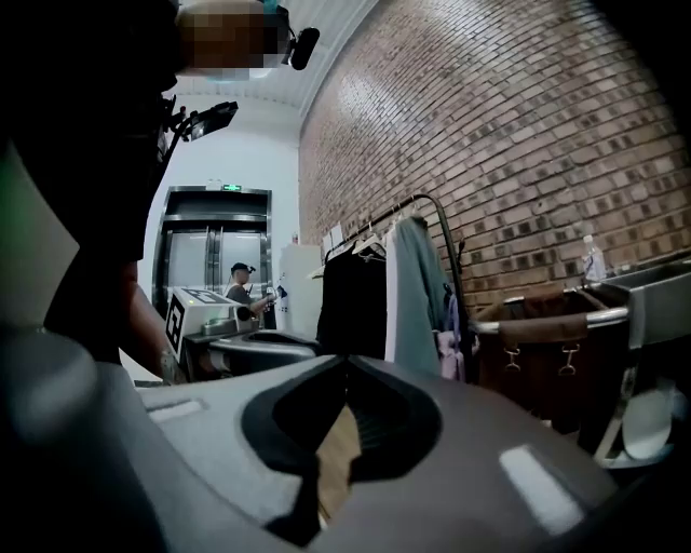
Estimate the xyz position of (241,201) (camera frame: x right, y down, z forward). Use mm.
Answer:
(-1953, -1387, 2545)

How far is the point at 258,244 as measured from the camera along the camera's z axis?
2.685 m

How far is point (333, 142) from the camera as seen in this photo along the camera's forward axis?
1718 millimetres

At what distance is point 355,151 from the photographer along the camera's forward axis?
132.0cm

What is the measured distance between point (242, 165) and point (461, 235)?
3774 mm

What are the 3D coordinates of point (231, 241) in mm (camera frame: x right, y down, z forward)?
(-2018, -615, 2469)

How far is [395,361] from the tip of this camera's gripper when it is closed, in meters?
0.386

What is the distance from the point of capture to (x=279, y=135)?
2.987 meters

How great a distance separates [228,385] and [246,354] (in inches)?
3.03

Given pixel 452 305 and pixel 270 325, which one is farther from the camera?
pixel 270 325

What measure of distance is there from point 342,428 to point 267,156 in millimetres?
4241

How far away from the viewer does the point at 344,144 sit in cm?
147.6

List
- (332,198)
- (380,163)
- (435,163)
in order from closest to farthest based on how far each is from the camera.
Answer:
(435,163)
(380,163)
(332,198)

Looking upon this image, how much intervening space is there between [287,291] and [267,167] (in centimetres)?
270.7

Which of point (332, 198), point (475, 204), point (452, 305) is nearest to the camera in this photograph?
point (452, 305)

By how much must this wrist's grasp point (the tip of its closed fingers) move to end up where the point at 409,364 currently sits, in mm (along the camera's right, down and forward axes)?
(169, 176, 273)

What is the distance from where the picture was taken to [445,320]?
1.625ft

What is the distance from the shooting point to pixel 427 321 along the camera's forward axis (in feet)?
1.179

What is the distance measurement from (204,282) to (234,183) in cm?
186.1

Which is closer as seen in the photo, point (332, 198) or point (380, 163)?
point (380, 163)

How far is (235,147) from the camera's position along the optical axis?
8.175ft

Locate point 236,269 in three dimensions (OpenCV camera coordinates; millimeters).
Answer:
(-1283, -83, 1689)

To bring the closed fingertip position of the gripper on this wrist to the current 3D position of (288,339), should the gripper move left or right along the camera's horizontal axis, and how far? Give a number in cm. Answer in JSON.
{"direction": "left", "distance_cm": 5.1}

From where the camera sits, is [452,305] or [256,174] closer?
[452,305]

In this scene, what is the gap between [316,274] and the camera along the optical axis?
112.0 cm

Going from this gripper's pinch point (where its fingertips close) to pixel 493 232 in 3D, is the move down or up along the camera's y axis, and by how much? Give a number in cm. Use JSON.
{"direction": "up", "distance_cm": 23.3}

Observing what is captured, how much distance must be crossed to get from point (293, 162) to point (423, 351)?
4.055m
